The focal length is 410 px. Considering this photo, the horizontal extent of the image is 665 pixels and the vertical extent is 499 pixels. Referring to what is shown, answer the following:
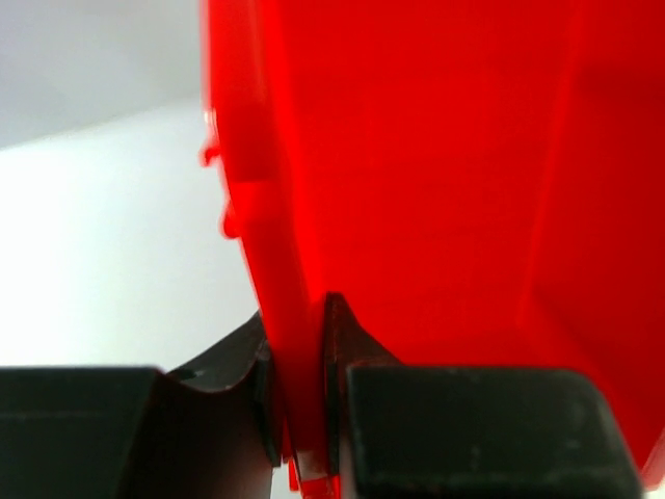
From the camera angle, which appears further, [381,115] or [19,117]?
[19,117]

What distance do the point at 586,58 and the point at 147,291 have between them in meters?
0.596

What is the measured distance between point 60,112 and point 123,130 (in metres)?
0.087

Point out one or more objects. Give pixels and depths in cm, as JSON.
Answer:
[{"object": "bin wall", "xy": [436, 187], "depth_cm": 17.9}]

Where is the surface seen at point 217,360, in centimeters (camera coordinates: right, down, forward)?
(-2.2, 2.2, 8.2)

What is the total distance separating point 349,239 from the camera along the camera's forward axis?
0.617ft

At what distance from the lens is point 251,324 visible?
0.105 m

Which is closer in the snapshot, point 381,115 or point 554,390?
point 554,390

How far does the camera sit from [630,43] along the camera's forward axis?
14.9 centimetres

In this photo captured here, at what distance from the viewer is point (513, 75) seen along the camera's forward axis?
16.1 cm

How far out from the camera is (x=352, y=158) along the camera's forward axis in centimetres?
16.9

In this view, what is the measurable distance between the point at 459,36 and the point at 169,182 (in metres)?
0.547

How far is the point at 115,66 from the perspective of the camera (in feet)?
1.604

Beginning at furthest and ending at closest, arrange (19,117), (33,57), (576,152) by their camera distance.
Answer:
1. (19,117)
2. (33,57)
3. (576,152)

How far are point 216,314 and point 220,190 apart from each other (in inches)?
7.25

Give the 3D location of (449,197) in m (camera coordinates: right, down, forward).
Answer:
(0.055, -0.025, 0.181)

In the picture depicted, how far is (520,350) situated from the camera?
207 millimetres

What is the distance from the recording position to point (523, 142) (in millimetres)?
174
